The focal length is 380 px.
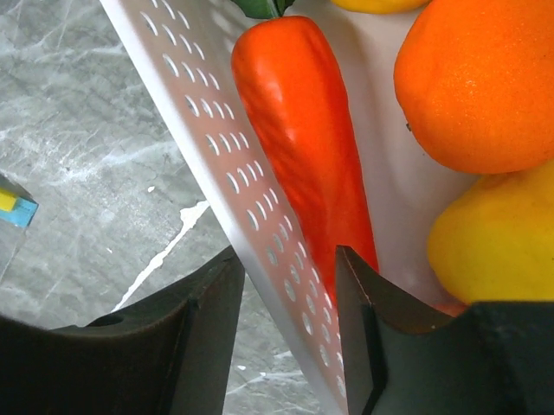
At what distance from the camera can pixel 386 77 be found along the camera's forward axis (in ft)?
0.611

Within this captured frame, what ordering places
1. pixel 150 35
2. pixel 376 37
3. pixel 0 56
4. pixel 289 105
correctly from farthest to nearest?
pixel 0 56 → pixel 376 37 → pixel 289 105 → pixel 150 35

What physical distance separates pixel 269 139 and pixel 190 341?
10.0 cm

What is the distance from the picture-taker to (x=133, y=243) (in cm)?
21.9

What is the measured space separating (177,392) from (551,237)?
0.451ft

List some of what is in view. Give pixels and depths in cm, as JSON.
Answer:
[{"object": "orange carrot", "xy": [303, 130], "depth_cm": 15.1}]

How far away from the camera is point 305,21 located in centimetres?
14.9

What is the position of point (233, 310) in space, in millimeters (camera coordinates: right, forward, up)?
(-14, 122, -33)

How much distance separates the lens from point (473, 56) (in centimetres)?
12.3

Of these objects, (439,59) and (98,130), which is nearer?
(439,59)

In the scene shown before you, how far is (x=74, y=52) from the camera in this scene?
0.662 ft

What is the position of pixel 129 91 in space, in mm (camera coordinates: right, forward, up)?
(-77, 202, 61)

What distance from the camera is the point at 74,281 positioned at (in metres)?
0.228

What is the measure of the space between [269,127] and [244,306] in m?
0.113

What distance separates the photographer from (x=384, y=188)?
0.197m

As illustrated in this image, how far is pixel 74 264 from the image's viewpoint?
0.226m

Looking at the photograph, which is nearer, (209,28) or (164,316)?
(164,316)

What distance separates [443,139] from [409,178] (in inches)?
2.35
